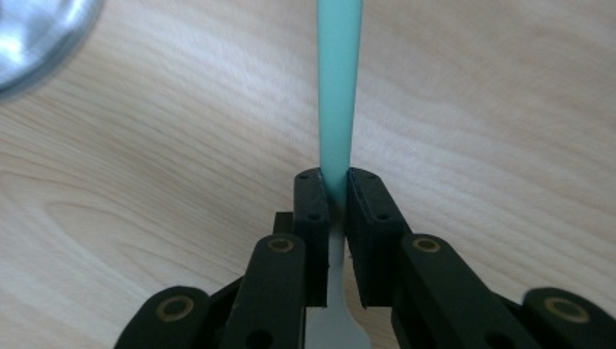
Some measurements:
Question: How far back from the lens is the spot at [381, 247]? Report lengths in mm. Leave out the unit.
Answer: 75

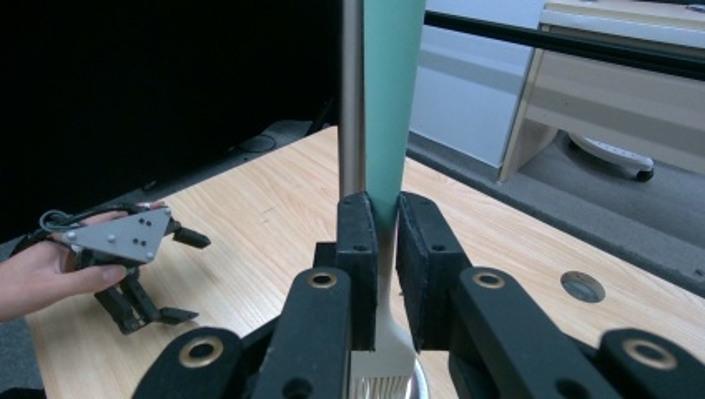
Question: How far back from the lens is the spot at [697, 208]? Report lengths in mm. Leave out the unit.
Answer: 1505

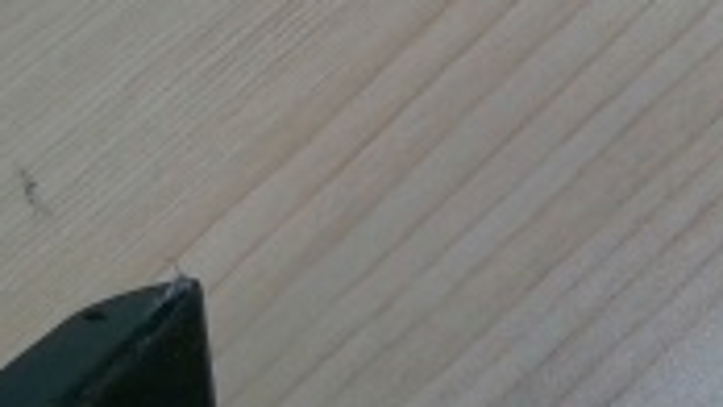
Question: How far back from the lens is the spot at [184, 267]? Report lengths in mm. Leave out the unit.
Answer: 166

